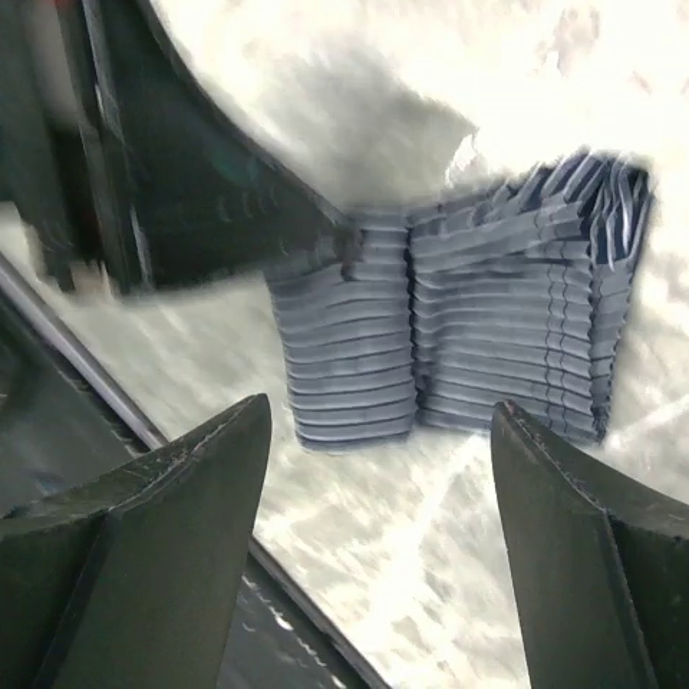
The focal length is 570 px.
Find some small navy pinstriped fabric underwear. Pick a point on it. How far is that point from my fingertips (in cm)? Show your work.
Where the fingertips would meet: pixel (377, 411), depth: about 14.9 cm
Small navy pinstriped fabric underwear: pixel (483, 300), depth: about 22.5 cm
Ahead = object depth - fingertip depth = 22.5 - 14.9 = 7.6 cm
Right of the fingertips: about 3.9 cm
Down from the fingertips: about -3.5 cm
Total distance = sqrt(ahead^2 + right^2 + down^2) = sqrt(7.6^2 + 3.9^2 + (-3.5)^2) = 9.2 cm
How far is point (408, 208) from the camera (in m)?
0.248
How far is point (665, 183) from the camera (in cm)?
21.0
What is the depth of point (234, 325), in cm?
28.7
